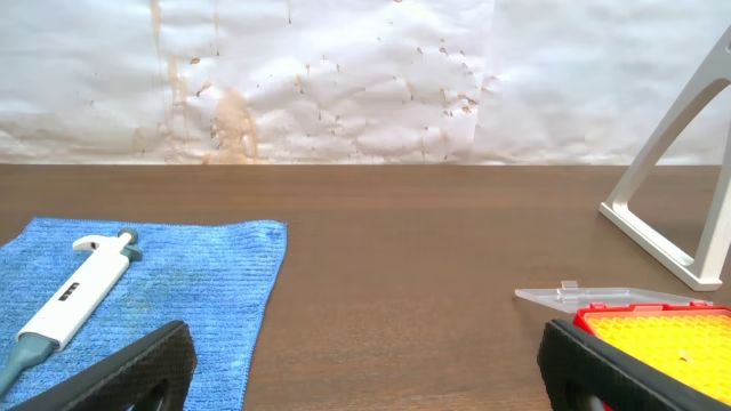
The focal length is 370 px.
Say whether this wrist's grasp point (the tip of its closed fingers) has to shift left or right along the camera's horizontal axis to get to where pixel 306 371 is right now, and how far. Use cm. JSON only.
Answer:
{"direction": "left", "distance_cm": 4.0}

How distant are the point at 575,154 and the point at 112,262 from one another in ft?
2.393

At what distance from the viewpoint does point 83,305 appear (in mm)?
304

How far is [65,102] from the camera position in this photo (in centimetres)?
56.3

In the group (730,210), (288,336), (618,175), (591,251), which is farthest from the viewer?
(618,175)

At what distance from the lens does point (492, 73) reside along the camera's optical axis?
0.597m

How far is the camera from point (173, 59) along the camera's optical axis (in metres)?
0.550

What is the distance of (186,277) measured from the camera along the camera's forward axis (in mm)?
369

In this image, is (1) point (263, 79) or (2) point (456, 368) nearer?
(2) point (456, 368)

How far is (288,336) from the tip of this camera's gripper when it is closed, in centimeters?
24.0

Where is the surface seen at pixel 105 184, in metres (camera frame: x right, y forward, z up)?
(-0.372, 0.544, 0.033)

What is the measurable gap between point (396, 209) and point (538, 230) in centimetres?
18.6

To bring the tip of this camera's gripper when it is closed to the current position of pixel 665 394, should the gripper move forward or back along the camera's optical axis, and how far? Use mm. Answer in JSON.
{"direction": "back", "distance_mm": 37}

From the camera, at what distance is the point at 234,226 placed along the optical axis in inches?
17.65

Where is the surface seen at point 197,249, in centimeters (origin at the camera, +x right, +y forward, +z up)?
(-17.8, 41.1, -4.8)

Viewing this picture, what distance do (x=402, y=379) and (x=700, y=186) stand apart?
66.0 cm

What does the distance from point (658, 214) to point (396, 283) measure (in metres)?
0.427

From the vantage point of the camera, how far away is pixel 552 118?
2.105 feet

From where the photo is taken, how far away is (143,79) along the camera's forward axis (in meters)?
0.559

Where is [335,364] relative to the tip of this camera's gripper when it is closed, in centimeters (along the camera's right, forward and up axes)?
(-1.8, 19.7, -9.0)

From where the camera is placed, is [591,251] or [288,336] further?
[591,251]

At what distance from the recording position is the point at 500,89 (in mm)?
610

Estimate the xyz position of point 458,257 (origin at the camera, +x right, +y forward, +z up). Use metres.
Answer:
(0.116, 0.423, -0.058)

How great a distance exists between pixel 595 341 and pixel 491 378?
0.242 metres

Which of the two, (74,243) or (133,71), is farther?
(133,71)

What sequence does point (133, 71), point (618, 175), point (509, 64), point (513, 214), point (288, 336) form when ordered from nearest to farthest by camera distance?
point (288, 336)
point (513, 214)
point (133, 71)
point (509, 64)
point (618, 175)

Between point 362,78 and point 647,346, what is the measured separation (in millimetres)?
487
